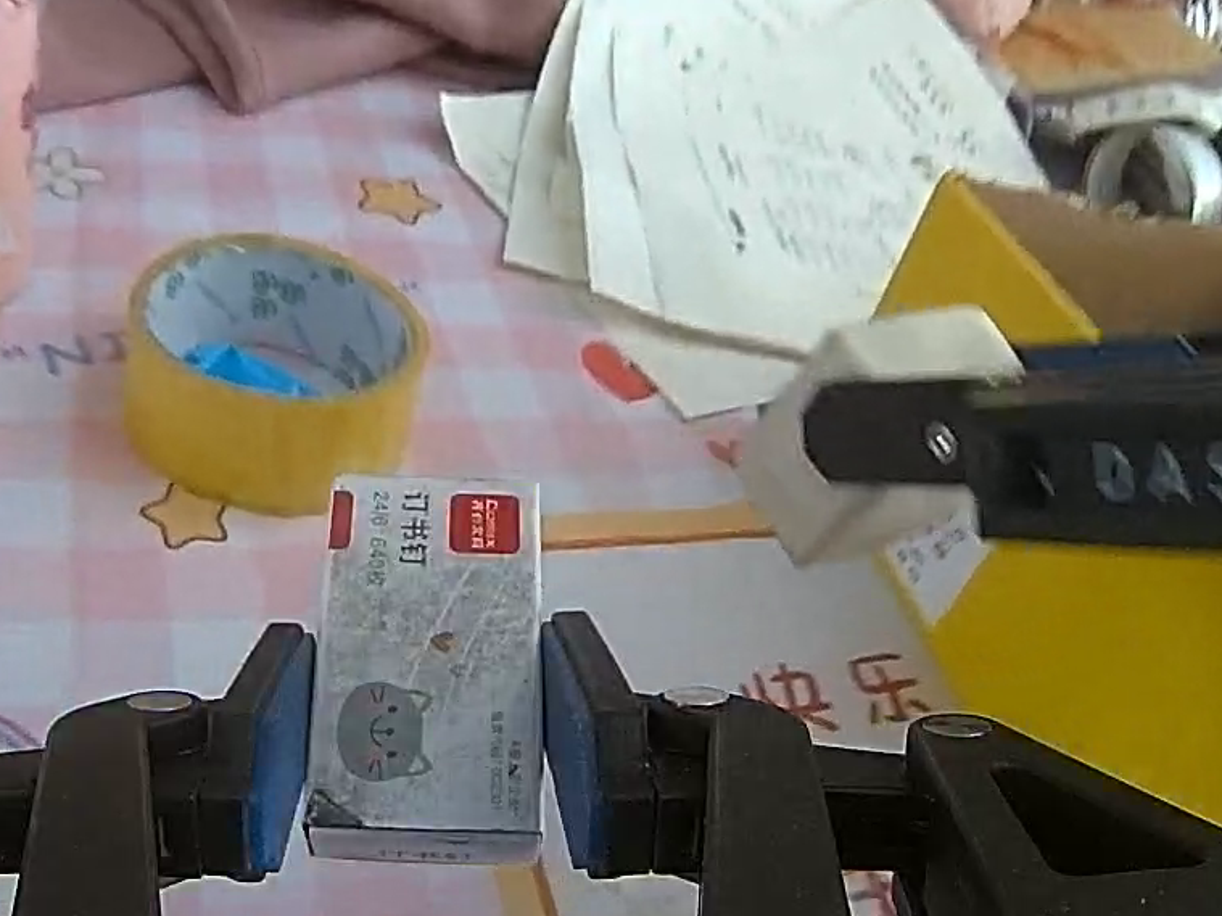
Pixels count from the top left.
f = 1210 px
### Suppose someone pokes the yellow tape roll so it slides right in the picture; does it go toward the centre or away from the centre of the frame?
toward the centre

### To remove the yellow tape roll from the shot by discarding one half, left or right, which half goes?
left

